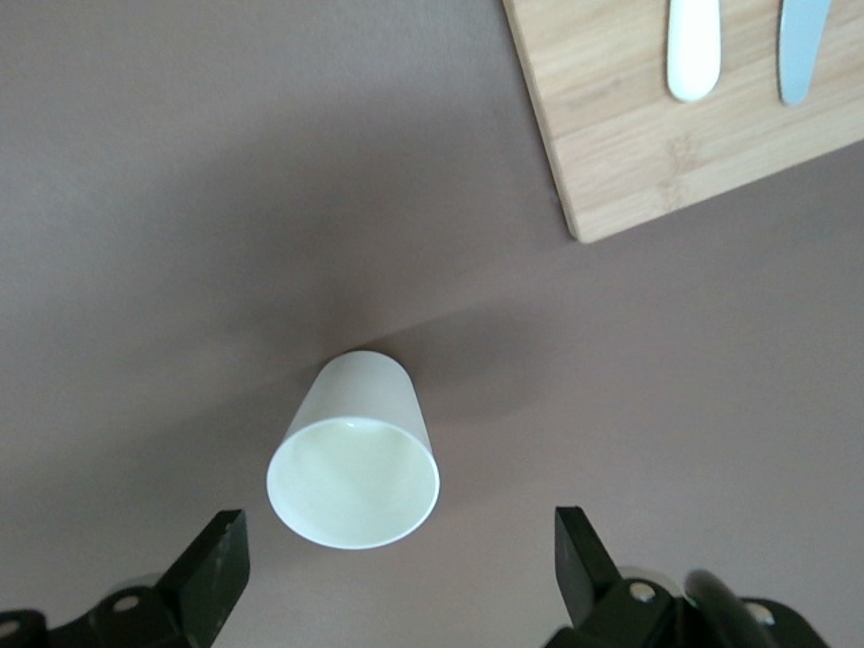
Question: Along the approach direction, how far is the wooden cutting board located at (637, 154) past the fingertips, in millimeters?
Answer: about 94 mm

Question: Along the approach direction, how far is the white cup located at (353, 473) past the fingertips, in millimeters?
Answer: about 113 mm

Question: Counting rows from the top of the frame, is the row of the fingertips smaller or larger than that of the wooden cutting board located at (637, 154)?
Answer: larger

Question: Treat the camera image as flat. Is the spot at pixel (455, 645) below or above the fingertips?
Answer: below

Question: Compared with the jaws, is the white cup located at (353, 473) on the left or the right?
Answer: left

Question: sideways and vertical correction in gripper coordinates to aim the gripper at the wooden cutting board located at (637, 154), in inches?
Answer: 4.2 in to the right and 5.1 in up

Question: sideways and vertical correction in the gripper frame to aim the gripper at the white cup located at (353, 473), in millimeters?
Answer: 32 mm to the left and 32 mm down

